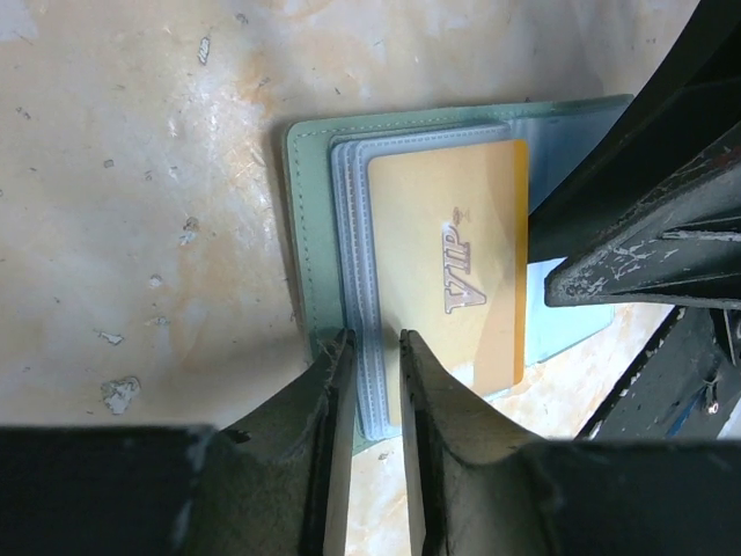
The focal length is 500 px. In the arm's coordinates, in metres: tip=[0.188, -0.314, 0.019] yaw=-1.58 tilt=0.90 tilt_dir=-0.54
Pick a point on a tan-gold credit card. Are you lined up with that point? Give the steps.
Tan-gold credit card: at (448, 194)
Where the gripper would land, going straight down: (376, 343)
Error right in the image ≈ 0.020 m
Error up in the image ≈ 0.044 m
Image right, in the arm's axes = (cos(yaw), sin(yaw)) = (cos(-1.58), sin(-1.58)) = (-0.009, -1.000)
Image up, in the arm's axes = (-sin(yaw), cos(yaw)) = (1.000, -0.009)
Move = error right · image right + error up · image up = 0.020 · (-0.009, -1.000) + 0.044 · (1.000, -0.009) = (0.044, -0.020) m
Goal = tip + move = (0.188, -0.314) + (0.044, -0.020) = (0.232, -0.334) m
Distance to move = √(0.044² + (-0.020)²) = 0.048 m
Lined up (within 0.02 m)? 0.048 ≥ 0.02, so no
